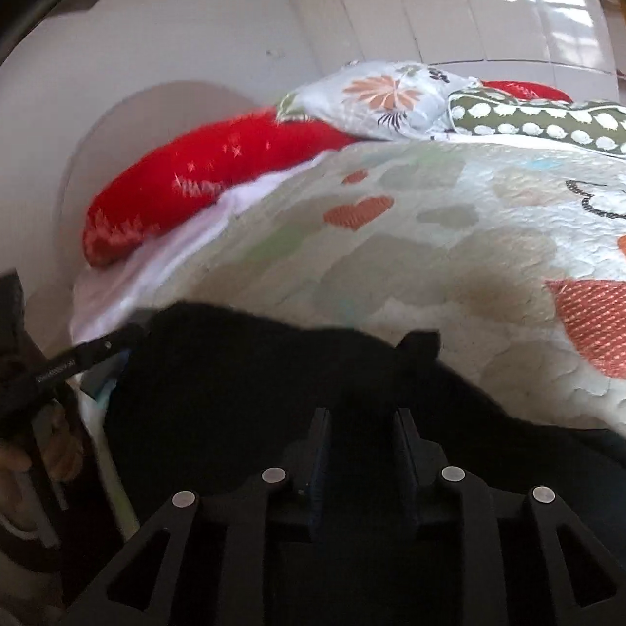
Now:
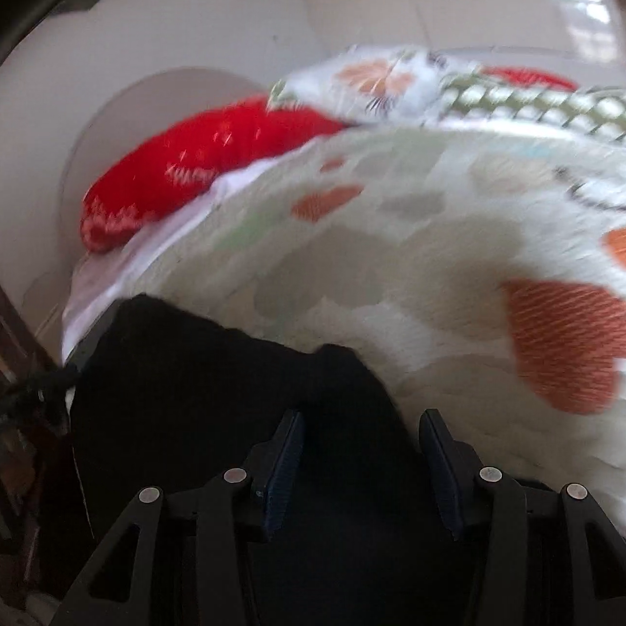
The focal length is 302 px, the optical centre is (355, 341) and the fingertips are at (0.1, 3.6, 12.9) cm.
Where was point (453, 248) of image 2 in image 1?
[498, 254]
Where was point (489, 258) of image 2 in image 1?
[531, 262]
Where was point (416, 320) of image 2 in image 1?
[482, 315]
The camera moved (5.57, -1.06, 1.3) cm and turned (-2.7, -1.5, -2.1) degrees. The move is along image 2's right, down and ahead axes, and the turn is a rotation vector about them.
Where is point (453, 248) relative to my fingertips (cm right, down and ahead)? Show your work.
Match in image 1: (498, 254)
Lens distortion: too large to triangulate
Estimated depth ≈ 20.2 cm
Right of the camera ≈ 7.1 cm
Down from the camera ≈ -6.7 cm
From the fingertips = (right, down, depth) − fingertips = (7.1, -6.7, 20.2) − (0.1, 3.6, 12.9) = (7.0, -10.3, 7.3) cm
Is that point where the fingertips would close? no
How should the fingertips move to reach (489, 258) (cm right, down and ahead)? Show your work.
Match in image 1: (531, 262)
Lens distortion: too large to triangulate
Estimated depth ≈ 18.2 cm
Right of the camera ≈ 8.9 cm
Down from the camera ≈ -5.5 cm
From the fingertips = (right, down, depth) − fingertips = (8.9, -5.5, 18.2) − (0.1, 3.6, 12.9) = (8.8, -9.1, 5.3) cm
Is that point where the fingertips would close? no
